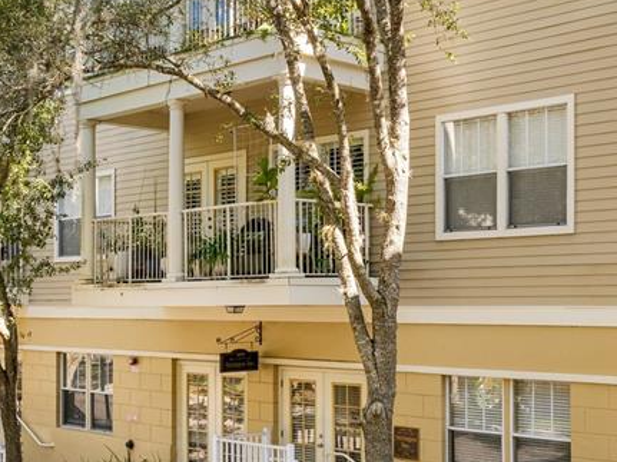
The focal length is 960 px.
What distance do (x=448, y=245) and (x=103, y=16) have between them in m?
5.09

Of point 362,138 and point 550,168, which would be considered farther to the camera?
point 362,138

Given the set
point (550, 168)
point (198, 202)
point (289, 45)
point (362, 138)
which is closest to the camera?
point (289, 45)

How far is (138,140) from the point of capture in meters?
17.8

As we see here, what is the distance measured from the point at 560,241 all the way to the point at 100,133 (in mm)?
10344

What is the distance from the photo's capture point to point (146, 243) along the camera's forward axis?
14959mm

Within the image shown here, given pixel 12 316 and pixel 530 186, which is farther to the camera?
pixel 12 316

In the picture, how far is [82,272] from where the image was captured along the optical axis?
15381 mm

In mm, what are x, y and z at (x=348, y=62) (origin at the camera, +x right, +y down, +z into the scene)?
(530, -2249, 13086)

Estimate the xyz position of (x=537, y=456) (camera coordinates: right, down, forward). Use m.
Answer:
(2.73, 2.70, 11.33)

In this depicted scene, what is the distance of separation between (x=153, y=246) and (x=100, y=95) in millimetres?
2611

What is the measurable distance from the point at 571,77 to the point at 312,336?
16.6ft

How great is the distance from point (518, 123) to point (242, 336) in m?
5.32

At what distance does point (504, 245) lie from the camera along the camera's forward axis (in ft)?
39.1

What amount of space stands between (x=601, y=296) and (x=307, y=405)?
4939 mm

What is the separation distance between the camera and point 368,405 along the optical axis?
9.14m

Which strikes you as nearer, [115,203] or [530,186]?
[530,186]

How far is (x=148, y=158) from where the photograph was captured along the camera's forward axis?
57.7 feet

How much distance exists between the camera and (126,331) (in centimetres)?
1671

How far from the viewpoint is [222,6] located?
47.2ft

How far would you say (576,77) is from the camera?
1147 cm

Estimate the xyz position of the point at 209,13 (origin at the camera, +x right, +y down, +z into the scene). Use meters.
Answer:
(-1.52, -3.31, 14.93)

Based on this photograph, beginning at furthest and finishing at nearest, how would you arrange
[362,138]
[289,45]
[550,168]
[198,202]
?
[198,202] → [362,138] → [550,168] → [289,45]
